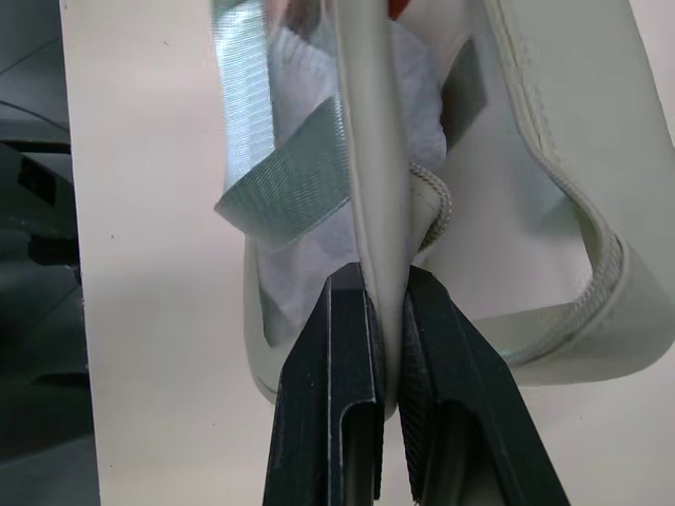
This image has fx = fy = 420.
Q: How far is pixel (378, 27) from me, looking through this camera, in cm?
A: The camera is 8 cm from pixel (378, 27).
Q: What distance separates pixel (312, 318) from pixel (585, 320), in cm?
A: My estimate is 5 cm.
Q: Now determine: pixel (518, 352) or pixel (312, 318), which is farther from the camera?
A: Pixel (518, 352) is further.
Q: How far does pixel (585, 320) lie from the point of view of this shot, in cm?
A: It's about 8 cm away.
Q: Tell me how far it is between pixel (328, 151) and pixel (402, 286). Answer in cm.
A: About 4 cm.
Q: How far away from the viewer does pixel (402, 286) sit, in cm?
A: Roughly 7 cm.
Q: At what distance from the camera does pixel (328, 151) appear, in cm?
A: It's about 9 cm away.
